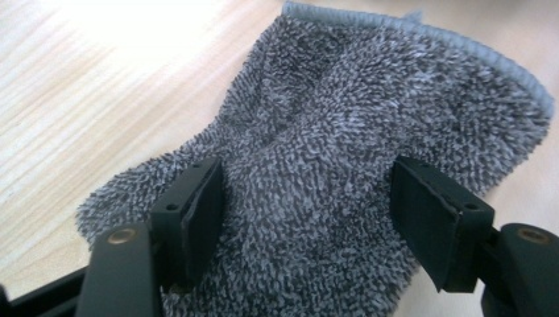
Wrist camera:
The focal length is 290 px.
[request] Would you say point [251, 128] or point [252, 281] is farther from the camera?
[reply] point [251, 128]
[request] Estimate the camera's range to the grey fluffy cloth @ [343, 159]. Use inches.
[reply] 3.6
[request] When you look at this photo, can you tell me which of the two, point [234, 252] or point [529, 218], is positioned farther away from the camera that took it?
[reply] point [529, 218]
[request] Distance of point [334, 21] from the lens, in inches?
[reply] 4.4
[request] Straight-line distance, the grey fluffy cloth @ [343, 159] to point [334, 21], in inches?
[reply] 2.3
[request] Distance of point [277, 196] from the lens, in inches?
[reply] 3.6
